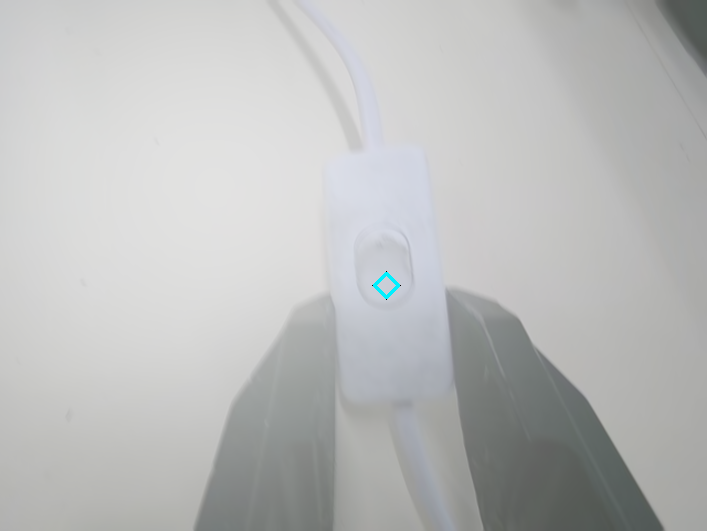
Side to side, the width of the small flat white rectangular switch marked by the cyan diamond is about 2 cm.
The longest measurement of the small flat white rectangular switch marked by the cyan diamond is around 5 cm.
